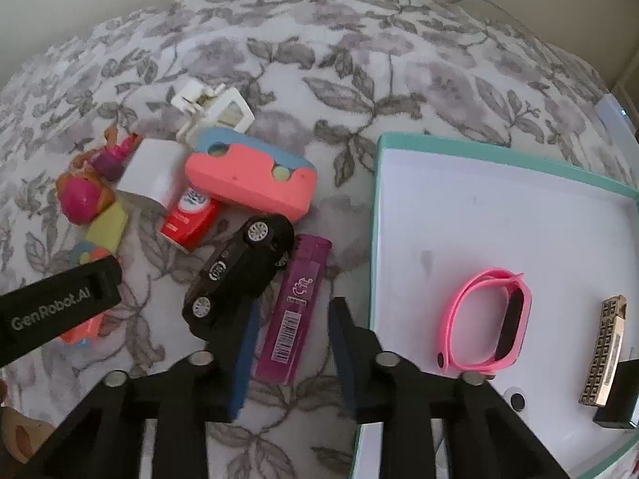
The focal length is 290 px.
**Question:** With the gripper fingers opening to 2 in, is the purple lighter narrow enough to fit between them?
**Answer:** Yes

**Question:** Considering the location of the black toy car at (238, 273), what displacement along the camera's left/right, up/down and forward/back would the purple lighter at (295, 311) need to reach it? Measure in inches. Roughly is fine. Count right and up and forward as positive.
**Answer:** [-1, 1, 0]

